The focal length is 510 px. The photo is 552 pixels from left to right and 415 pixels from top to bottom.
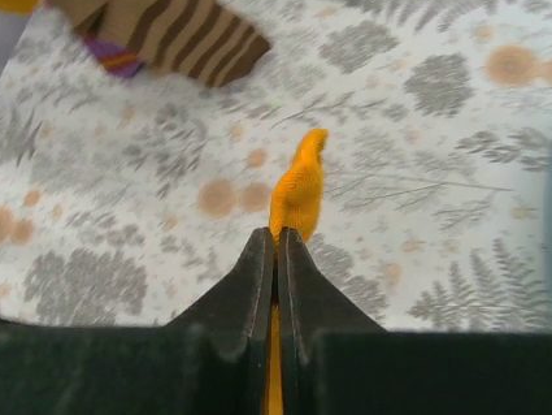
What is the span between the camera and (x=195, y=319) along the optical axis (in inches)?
3.30

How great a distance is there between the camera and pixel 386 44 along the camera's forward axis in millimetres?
469

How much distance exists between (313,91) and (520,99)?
0.596 ft

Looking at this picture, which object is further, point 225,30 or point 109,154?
point 109,154

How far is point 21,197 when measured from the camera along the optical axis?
584 millimetres

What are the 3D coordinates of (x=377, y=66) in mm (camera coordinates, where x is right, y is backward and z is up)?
(94, -466, 130)

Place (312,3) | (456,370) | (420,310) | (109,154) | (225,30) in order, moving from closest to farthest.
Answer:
(456,370) < (420,310) < (225,30) < (312,3) < (109,154)

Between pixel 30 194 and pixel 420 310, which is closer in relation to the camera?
pixel 420 310

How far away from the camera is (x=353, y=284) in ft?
1.388

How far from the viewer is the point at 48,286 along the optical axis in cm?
53.5

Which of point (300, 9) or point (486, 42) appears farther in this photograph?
point (300, 9)

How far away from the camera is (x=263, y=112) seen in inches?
19.59

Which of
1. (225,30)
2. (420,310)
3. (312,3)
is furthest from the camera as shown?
(312,3)

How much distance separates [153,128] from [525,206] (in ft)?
1.199

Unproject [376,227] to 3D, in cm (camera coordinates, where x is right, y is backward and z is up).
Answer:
(8.4, -42.9, -1.6)

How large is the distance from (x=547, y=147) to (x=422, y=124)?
0.327ft

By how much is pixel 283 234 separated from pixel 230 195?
0.351m

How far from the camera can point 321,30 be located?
49.8 cm

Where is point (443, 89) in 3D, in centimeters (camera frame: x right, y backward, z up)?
(14.7, -43.8, 10.3)

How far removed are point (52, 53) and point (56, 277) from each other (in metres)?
0.287

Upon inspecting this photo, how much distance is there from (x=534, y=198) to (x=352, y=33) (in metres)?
0.226

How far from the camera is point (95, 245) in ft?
1.731

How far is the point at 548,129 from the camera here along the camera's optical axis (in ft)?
1.308
